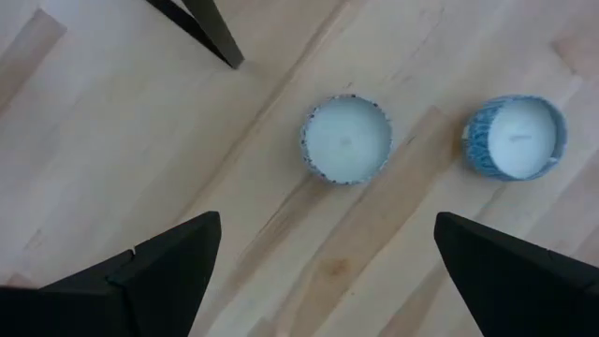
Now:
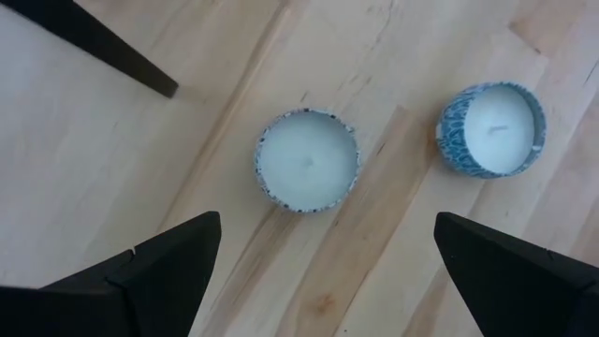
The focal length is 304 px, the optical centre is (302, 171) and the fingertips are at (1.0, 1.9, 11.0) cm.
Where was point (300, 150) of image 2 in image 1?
[341, 130]
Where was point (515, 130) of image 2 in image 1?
[536, 141]
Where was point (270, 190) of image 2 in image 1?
[311, 160]
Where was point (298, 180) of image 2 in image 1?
[336, 155]
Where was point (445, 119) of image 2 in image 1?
[473, 121]
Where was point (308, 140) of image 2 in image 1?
[350, 123]
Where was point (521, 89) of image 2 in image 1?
[548, 104]
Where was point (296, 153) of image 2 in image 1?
[338, 132]
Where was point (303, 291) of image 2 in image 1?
[321, 255]
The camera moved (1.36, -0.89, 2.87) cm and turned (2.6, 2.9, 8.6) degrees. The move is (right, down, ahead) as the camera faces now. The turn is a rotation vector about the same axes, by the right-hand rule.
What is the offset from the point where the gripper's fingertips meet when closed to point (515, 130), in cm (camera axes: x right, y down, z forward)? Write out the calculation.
In image 1: (536, 141)
Lens distortion: small, but the point shifts too little to triangulate reliably
Depth ≈ 19.2 cm
Right of the camera = (x − centre x) × depth ÷ focal length = (515 − 302) × 19.2 ÷ 304 = 13.5 cm
Down from the camera = (y − centre y) × depth ÷ focal length = (130 − 171) × 19.2 ÷ 304 = -2.6 cm
Offset = (right, down, depth) − fingertips = (13.5, -2.6, 19.2) − (1.0, 1.9, 11.0) = (12.5, -4.5, 8.2) cm
Between the fingers? no
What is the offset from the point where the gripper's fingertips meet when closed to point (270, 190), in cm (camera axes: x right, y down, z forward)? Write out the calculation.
In image 1: (311, 160)
Lens distortion: small
Without the rotation = (311, 160) rotated by (-2.6, -2.9, -8.6) degrees = (295, 174)
Parallax in x = 295 − 270 = 25 px
Pixels from centre = 295 − 302 = -7 px
Depth = (focal length × move right − pixels from centre × move ahead) ÷ parallax = (304 × 1.36 − (-7) × 2.87) ÷ 25 = (413.44 − (-20.09)) ÷ 25 = 433.53 ÷ 25 = 17.3 cm
Right of the camera = (x − centre x) × depth ÷ focal length = (270 − 302) × 17.3 ÷ 304 = -1.8 cm
Down from the camera = (y − centre y) × depth ÷ focal length = (190 − 171) × 17.3 ÷ 304 = 1.1 cm
Offset = (right, down, depth) − fingertips = (-1.8, 1.1, 17.3) − (1.0, 1.9, 11.0) = (-2.8, -0.8, 6.3) cm
Between the fingers? no
